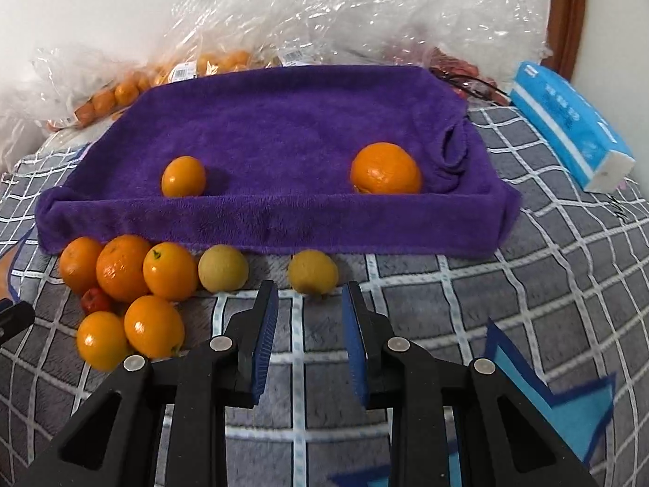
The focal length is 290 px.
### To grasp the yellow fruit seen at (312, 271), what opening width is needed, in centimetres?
Around 2.7 cm across.

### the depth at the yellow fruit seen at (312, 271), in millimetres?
It's roughly 141 mm from the lens.

